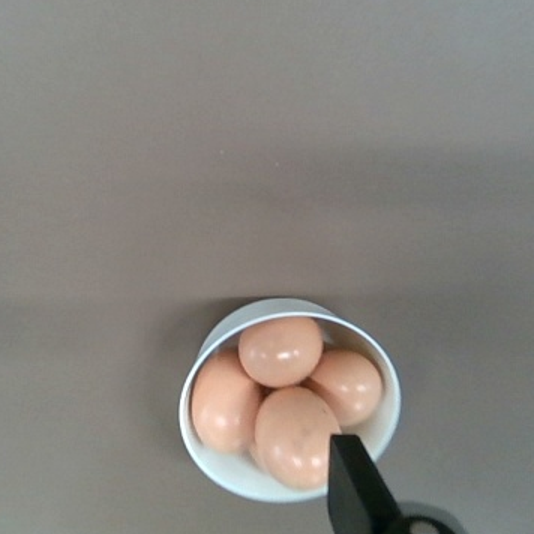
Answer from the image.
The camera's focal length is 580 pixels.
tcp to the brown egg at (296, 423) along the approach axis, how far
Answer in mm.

108 mm

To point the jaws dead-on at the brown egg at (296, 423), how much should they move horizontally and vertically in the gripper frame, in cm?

Right 5.7 cm and down 4.3 cm

